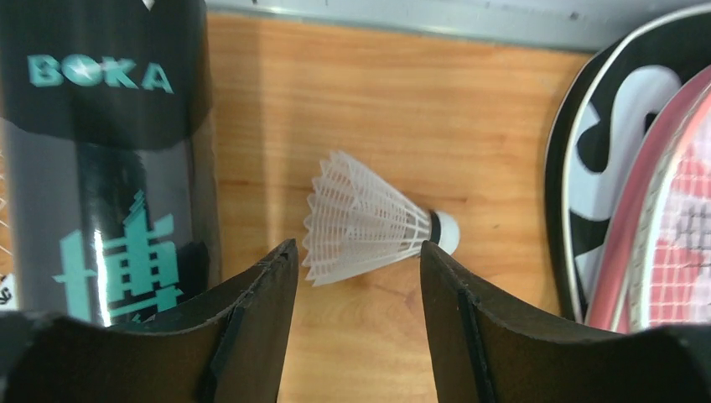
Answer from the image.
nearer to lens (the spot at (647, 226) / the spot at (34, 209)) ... The spot at (34, 209).
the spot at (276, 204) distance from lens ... 199 millimetres.
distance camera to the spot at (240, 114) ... 198 millimetres.
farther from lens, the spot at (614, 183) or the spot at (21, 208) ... The spot at (614, 183).
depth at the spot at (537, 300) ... 214 millimetres.
